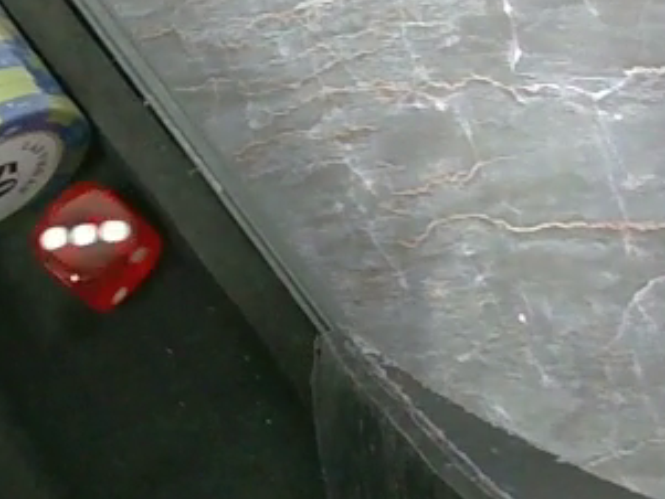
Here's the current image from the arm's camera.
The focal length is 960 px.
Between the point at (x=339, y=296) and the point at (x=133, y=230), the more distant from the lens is the point at (x=339, y=296).
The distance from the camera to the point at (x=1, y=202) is 167mm.
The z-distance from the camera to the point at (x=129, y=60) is 164mm.
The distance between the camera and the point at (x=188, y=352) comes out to 163mm.
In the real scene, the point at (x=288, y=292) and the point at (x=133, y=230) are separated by 29mm, point to point.
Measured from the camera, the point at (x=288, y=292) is 158mm away.
